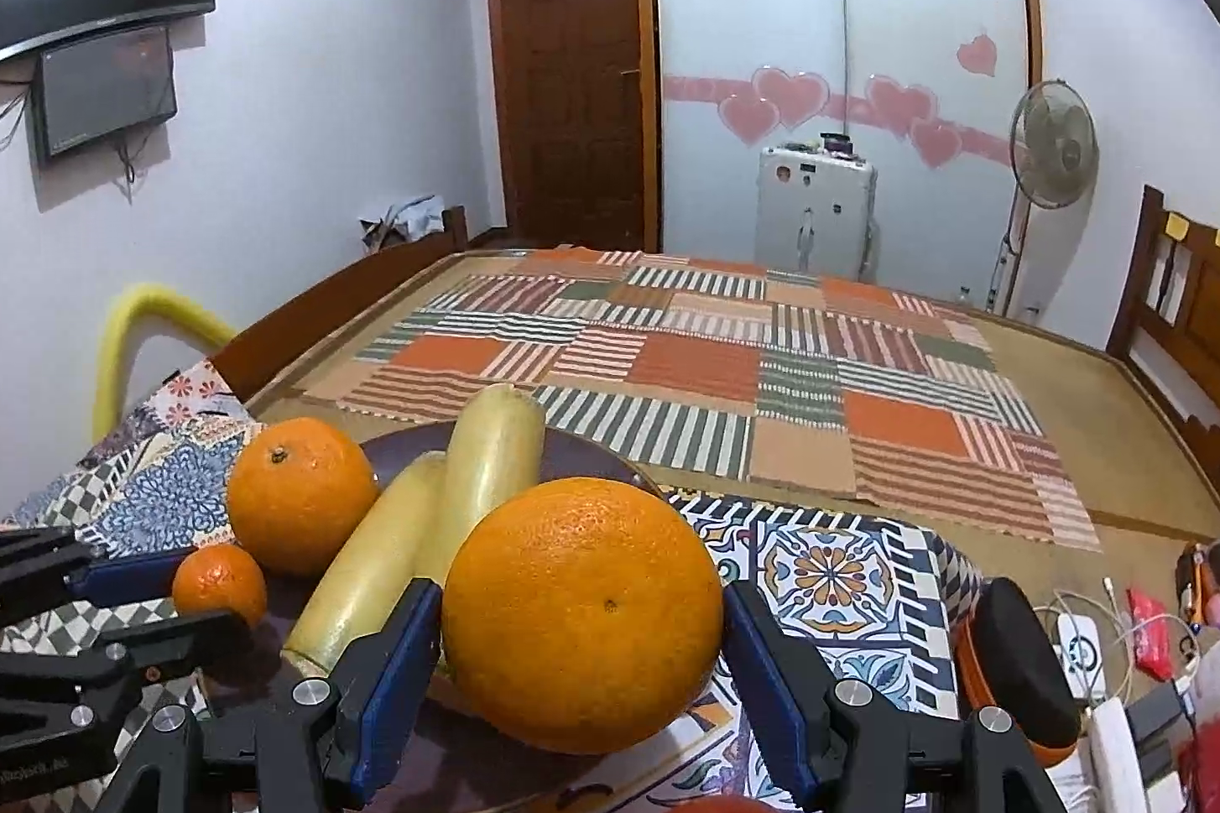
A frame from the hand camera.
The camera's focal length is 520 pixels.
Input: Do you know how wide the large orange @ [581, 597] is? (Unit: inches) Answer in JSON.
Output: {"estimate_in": 2.3}
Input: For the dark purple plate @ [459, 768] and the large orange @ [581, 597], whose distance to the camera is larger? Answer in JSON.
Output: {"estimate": "dark purple plate"}
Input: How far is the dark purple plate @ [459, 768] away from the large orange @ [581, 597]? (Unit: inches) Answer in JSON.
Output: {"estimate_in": 3.1}
